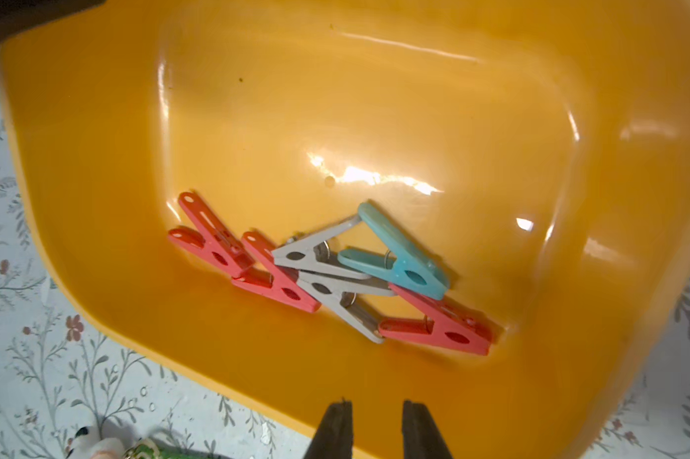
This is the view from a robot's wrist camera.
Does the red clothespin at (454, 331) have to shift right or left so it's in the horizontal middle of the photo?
Left.

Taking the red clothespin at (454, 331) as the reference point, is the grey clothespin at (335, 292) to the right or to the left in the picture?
Left.

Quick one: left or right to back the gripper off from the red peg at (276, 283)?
Right.

